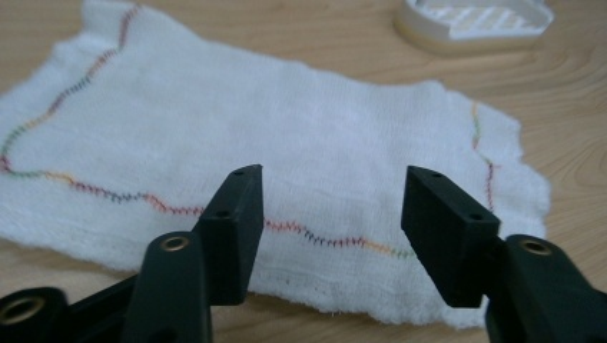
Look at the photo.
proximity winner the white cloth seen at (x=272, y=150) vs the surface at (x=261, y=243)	The surface at (x=261, y=243)
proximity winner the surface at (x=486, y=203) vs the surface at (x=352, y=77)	The surface at (x=486, y=203)
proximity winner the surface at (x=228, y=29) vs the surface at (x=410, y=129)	The surface at (x=410, y=129)
